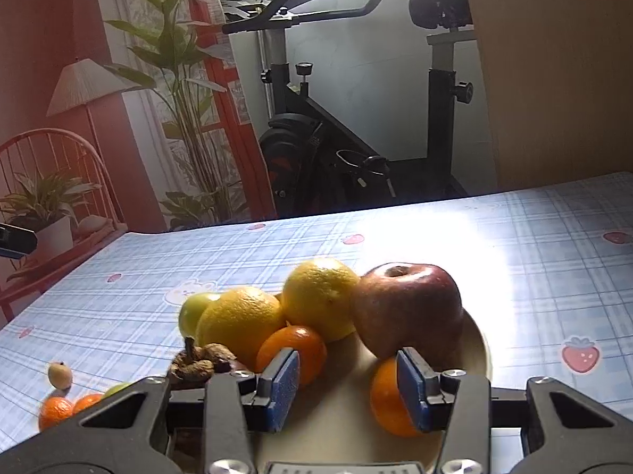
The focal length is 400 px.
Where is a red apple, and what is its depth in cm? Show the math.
Position in the image: (402, 304)
Endpoints: (352, 310), (462, 317)
Size in pixels = √((462 − 352)² + (317 − 310)²) = 110 px
Physical size ≈ 6.1 cm
Distance = focal length × physical size ÷ size in pixels = 400 × 6.1 ÷ 110 = 22.2 cm
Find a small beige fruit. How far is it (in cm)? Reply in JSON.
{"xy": [59, 373], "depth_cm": 27.2}
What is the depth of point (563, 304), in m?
0.249
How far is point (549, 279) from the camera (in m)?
0.278
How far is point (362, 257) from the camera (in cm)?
38.4
